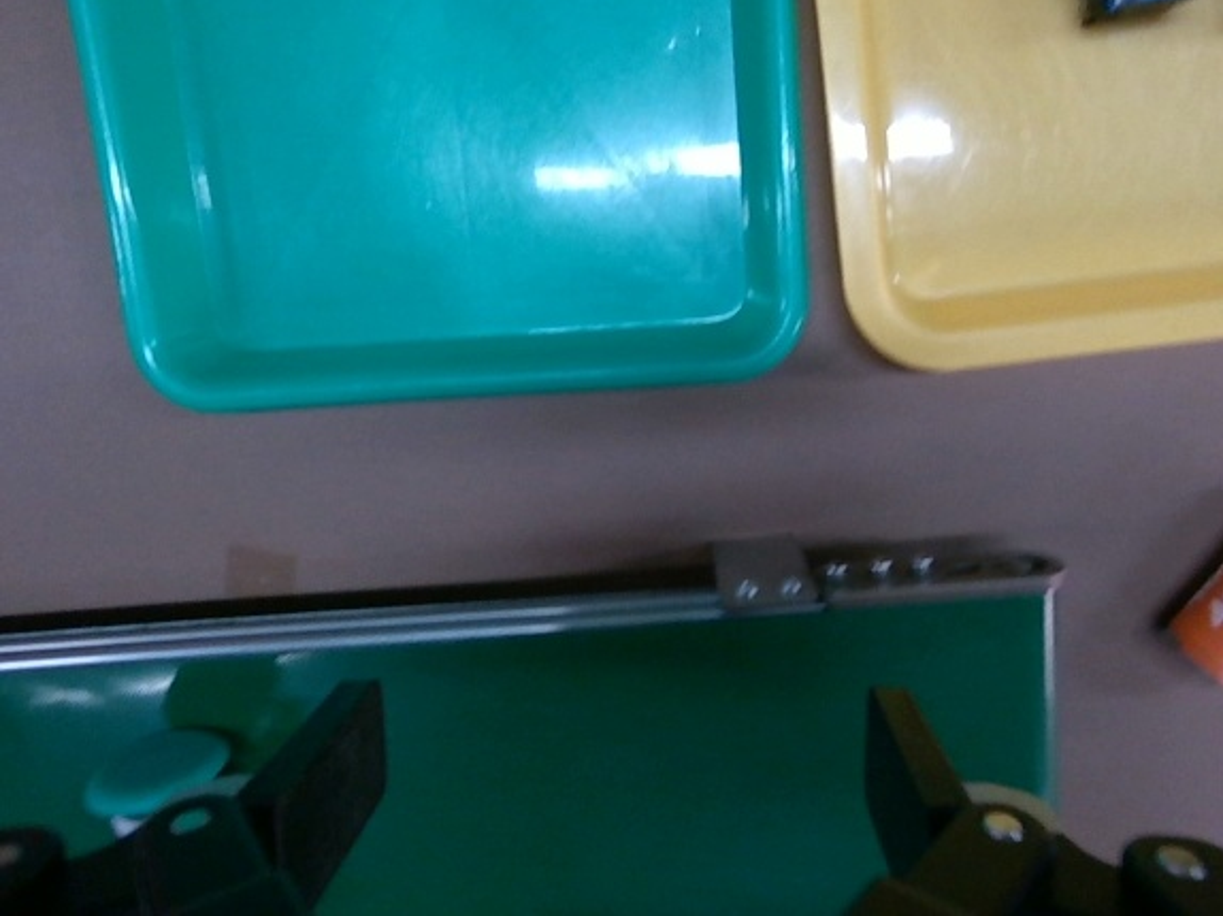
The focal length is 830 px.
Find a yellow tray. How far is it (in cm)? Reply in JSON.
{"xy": [1057, 186], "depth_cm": 31.1}
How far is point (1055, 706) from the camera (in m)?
0.283
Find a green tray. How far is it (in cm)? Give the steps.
Pixel: (433, 143)
Endpoints: (98, 153), (798, 125)
Size in the image = √((798 - 98)² + (153 - 125)²) = 701 px
Real size ≈ 25.0 cm
Distance from the camera = focal length × real size / size in the image = 830 × 25.0 / 701 = 29.6 cm
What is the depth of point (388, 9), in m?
0.305
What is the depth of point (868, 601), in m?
0.271
